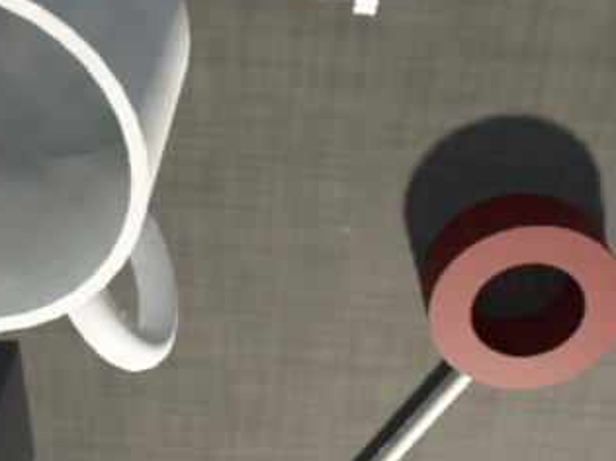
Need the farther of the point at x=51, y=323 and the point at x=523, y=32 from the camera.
Between the point at x=51, y=323 and the point at x=523, y=32, the more distant from the lens is the point at x=51, y=323.
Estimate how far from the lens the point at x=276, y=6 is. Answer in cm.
The camera sees the point at x=276, y=6 at a depth of 24.2 cm.
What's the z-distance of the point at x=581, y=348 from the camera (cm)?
The scene depth at the point at x=581, y=348 is 27.4 cm.
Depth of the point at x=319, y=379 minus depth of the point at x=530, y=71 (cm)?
The depth of the point at x=319, y=379 exceeds that of the point at x=530, y=71 by 5.1 cm.
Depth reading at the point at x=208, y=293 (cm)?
The scene depth at the point at x=208, y=293 is 28.5 cm.
